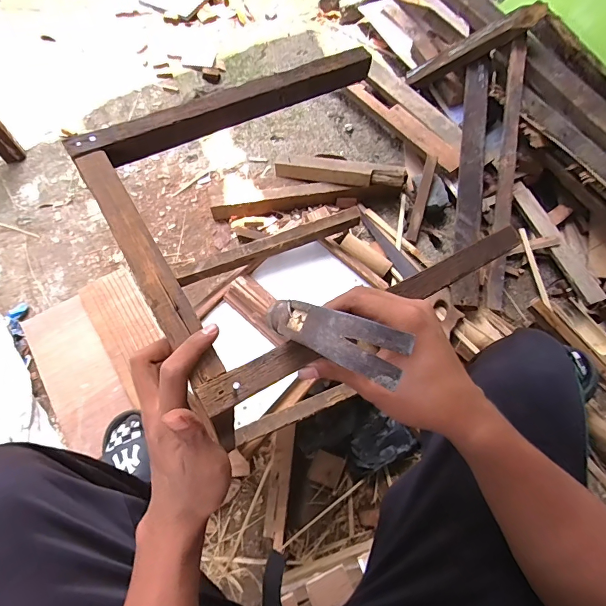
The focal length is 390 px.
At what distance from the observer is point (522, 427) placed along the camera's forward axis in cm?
36.7

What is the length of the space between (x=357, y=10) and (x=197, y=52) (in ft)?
1.945

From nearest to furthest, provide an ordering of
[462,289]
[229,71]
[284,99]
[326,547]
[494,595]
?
[494,595] < [284,99] < [326,547] < [462,289] < [229,71]

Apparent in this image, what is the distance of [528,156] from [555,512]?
981 mm

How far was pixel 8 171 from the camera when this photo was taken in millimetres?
1122

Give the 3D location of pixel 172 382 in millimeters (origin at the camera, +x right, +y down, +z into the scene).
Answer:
(-92, 56, 271)

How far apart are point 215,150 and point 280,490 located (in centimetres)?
95.1

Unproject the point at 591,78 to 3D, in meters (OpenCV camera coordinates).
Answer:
(0.749, -0.585, 1.008)

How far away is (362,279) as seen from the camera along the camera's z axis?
0.664 metres

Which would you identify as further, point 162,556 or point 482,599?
point 482,599

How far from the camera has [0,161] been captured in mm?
1140

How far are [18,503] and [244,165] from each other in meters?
0.995

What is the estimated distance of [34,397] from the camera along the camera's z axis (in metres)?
0.831

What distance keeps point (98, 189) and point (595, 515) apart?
477mm

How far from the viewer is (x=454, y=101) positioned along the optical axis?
1123 millimetres

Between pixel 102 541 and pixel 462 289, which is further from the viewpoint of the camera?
pixel 462 289

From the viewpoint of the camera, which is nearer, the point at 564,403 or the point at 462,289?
the point at 564,403

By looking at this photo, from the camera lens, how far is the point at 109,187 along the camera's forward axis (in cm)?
34.3

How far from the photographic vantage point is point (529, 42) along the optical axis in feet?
3.191

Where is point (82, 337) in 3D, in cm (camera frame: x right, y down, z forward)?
(-52.4, 8.3, 90.9)

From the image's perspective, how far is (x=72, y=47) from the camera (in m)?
1.361

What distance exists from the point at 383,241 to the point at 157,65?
103.4 centimetres

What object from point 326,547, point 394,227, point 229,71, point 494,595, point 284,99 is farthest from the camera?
point 229,71
